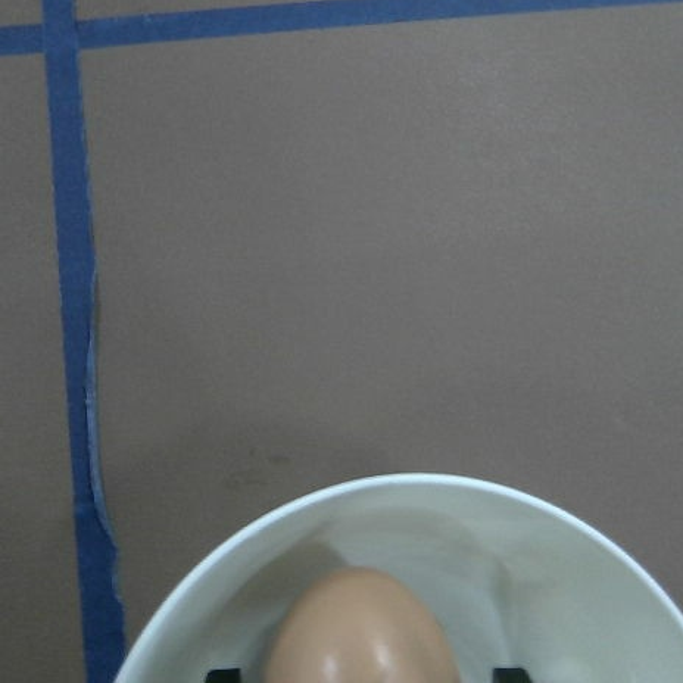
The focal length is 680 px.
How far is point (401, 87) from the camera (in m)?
0.21
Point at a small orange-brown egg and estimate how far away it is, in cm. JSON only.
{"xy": [362, 630], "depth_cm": 14.6}
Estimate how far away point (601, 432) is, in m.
0.19
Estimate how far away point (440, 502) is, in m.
0.17
